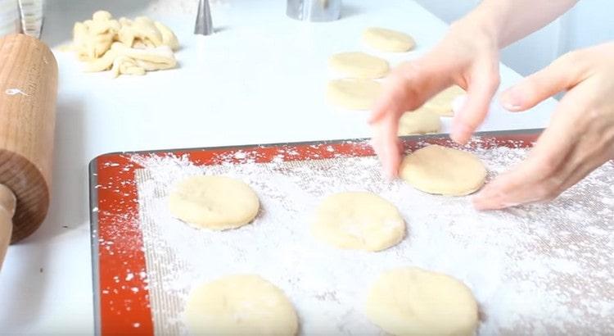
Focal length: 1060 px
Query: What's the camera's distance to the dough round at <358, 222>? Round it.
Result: That's 88 cm.
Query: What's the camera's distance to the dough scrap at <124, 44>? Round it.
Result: That's 119 cm.
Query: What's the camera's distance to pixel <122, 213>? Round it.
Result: That's 86 cm.
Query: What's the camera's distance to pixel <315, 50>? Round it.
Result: That's 128 cm.
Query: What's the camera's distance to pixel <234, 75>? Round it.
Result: That's 118 cm.
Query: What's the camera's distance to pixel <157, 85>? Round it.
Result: That's 113 cm.
